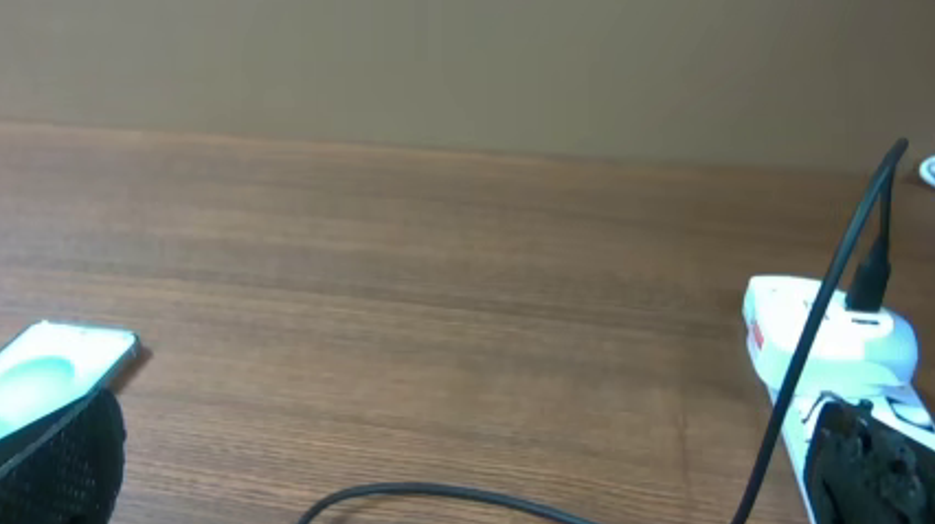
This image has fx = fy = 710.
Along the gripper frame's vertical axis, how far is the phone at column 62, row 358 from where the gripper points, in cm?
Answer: down by 17.1 cm
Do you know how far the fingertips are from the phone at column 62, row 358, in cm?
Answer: approximately 35.3 cm
